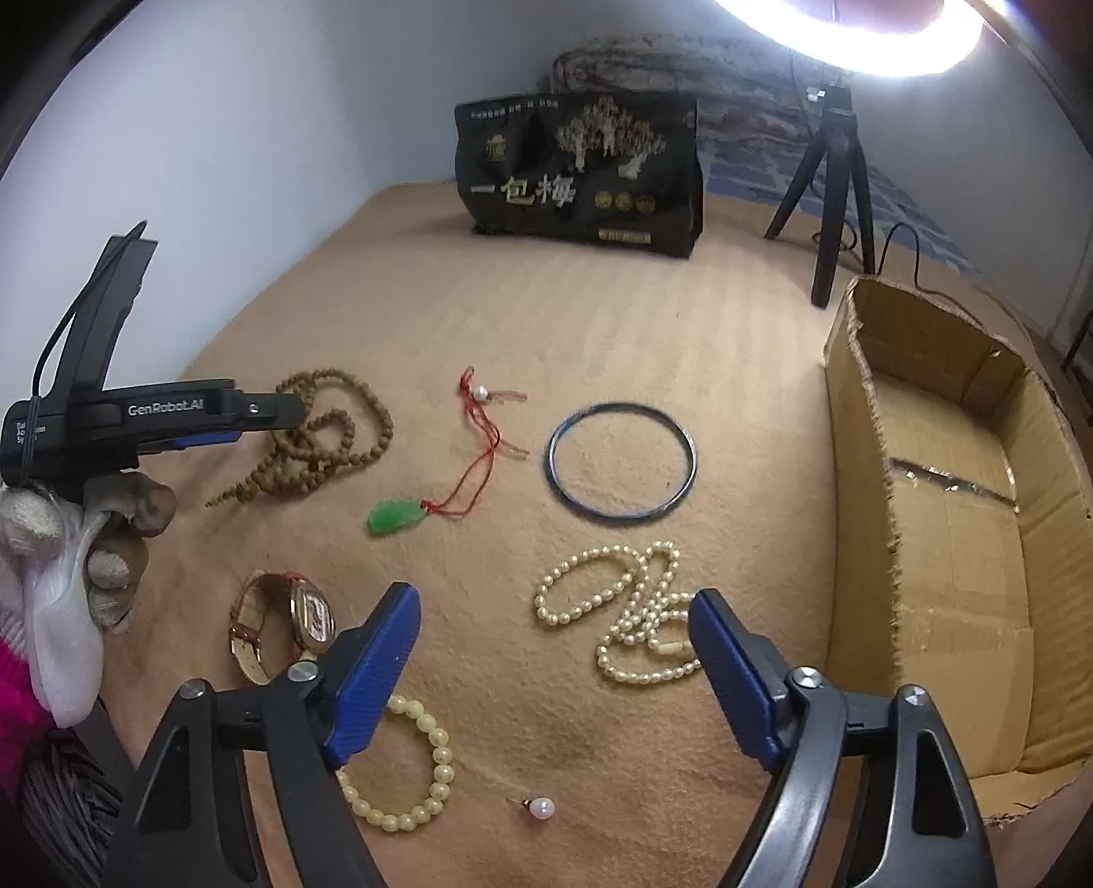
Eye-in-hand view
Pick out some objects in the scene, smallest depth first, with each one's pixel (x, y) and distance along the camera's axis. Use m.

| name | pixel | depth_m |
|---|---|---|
| pearl earring | [542, 808] | 0.111 |
| white pearl necklace | [440, 791] | 0.118 |
| white pearl necklace | [641, 617] | 0.152 |
| wristwatch | [313, 623] | 0.155 |
| green jade pendant | [387, 517] | 0.194 |
| brown wooden bead necklace | [298, 464] | 0.223 |
| black snack bag | [616, 167] | 0.281 |

